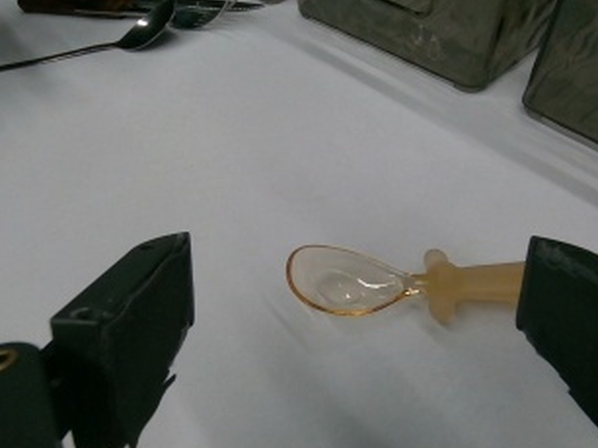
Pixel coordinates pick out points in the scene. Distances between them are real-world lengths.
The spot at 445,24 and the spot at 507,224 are 0.109 m apart.
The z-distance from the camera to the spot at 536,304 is 0.084 m.
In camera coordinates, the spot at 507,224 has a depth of 0.168 m.
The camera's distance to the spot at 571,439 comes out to 0.119 m.
